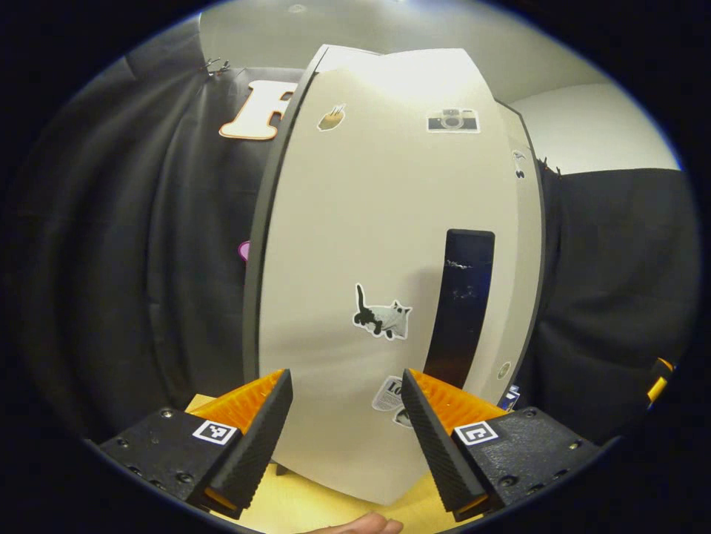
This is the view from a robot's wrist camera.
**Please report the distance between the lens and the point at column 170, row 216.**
Depth: 0.487 m.

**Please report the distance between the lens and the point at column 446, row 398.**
Depth: 0.099 m.

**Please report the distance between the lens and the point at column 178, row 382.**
Depth: 0.488 m.

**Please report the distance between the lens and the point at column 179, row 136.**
Depth: 0.452 m.

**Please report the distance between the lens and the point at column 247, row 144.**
Depth: 0.532 m.

